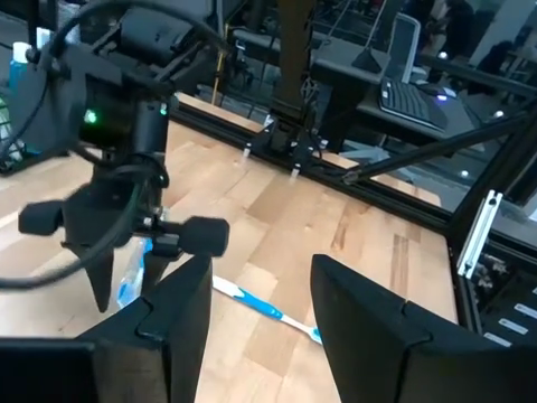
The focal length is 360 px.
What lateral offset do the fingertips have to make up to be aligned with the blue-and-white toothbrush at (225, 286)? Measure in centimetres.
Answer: 1.3 left
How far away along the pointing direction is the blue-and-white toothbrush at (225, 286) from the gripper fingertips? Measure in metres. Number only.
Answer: 0.278
